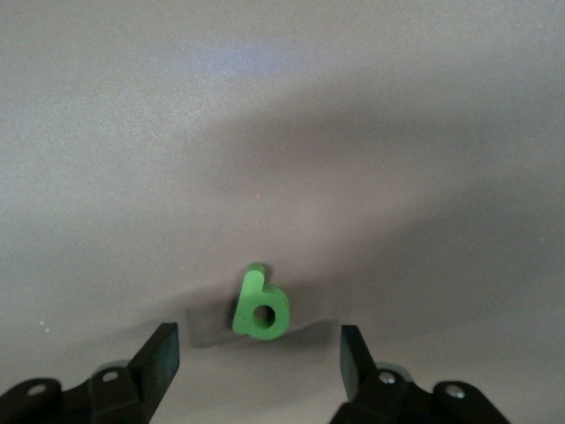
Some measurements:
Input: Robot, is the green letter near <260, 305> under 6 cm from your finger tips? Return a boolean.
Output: true
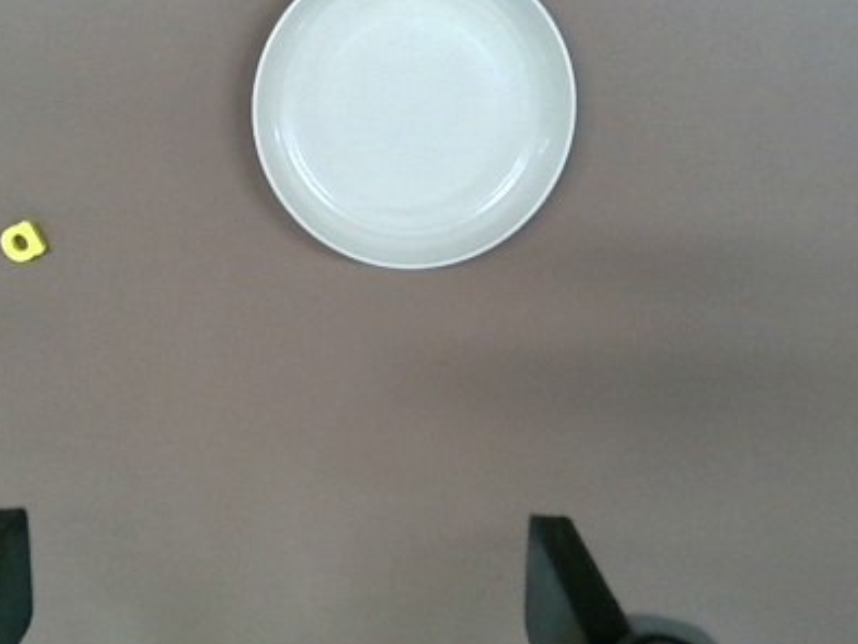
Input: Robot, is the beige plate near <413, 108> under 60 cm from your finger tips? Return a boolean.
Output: true
